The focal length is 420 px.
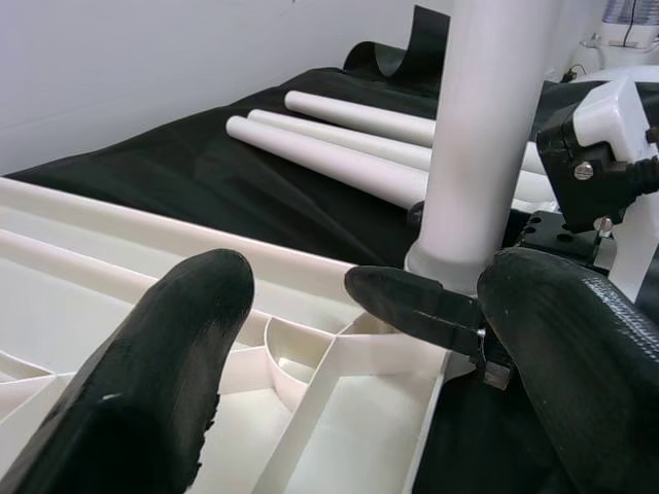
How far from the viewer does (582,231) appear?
14.5 centimetres

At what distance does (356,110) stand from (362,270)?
0.328 m

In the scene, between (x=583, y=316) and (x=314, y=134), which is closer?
(x=583, y=316)

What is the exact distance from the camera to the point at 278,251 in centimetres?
23.9

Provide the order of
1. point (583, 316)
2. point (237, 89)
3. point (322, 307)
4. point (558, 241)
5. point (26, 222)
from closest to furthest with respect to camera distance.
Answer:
point (583, 316) < point (558, 241) < point (322, 307) < point (26, 222) < point (237, 89)

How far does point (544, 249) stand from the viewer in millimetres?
160

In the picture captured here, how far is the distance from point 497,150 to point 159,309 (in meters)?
0.142

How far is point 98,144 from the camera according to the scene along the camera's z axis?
1.678 ft

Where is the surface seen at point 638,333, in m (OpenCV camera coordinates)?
(0.045, 0.013, 0.061)

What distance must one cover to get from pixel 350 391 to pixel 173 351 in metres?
0.145

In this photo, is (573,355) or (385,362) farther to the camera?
(385,362)

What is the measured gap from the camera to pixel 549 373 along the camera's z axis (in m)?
0.074

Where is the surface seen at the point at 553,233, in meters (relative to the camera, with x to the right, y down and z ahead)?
(0.088, -0.006, 0.166)

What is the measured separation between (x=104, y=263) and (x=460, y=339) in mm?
206

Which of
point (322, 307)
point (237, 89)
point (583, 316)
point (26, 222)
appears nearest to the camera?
point (583, 316)

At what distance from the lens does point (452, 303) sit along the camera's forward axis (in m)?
0.158

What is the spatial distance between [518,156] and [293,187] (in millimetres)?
243

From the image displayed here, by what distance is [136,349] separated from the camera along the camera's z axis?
6.1 centimetres

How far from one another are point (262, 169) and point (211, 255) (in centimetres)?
33.4

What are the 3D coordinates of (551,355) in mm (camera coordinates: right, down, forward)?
(38, 19, 73)

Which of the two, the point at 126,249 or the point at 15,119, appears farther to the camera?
the point at 15,119

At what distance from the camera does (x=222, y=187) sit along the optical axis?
39.0cm

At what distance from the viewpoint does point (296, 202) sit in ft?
1.191
